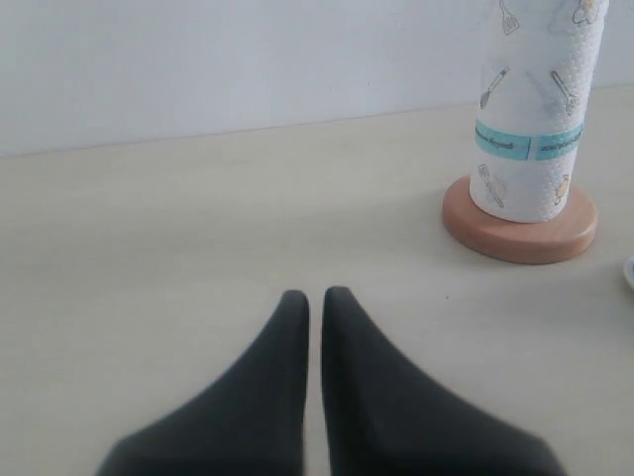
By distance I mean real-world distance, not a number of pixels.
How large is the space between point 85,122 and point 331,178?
33.9 centimetres

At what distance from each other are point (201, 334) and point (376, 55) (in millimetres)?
440

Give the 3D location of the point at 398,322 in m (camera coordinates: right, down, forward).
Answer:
(0.061, 0.078, 0.354)

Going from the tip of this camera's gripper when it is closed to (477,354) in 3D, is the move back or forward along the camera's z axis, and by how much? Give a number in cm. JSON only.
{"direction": "forward", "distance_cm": 20.7}

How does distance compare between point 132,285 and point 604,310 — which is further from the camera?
point 132,285

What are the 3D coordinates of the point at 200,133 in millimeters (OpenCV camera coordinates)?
(-156, -112, 668)

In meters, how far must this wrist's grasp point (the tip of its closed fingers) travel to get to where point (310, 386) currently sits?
0.213

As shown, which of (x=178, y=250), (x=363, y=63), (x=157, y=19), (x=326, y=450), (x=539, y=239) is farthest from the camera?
(x=363, y=63)

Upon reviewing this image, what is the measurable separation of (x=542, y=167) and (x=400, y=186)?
0.519 feet

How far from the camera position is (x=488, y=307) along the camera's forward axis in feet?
1.185

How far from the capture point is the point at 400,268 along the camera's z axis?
1.332 feet

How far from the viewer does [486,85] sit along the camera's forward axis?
0.376 metres

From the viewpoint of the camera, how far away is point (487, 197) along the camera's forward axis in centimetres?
42.2

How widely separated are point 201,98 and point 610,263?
0.496m

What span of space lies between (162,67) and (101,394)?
0.421 meters

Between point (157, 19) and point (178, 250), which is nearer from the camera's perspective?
point (178, 250)

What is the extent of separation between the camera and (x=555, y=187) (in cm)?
39.9

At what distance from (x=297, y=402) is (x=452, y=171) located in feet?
1.632

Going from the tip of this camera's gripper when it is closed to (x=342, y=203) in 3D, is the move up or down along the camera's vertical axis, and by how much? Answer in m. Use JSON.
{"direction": "up", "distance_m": 0.044}

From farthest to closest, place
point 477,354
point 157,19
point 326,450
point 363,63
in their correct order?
point 363,63
point 157,19
point 477,354
point 326,450

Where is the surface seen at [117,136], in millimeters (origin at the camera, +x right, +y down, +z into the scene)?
(-264, -106, 656)

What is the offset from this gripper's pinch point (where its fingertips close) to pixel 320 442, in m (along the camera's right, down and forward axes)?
(0.001, 0.099, 0.163)

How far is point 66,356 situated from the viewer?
35.1 centimetres

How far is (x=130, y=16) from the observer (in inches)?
22.59

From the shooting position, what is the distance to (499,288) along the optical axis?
379 millimetres

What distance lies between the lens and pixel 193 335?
1.176 ft

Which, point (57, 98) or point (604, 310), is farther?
point (57, 98)
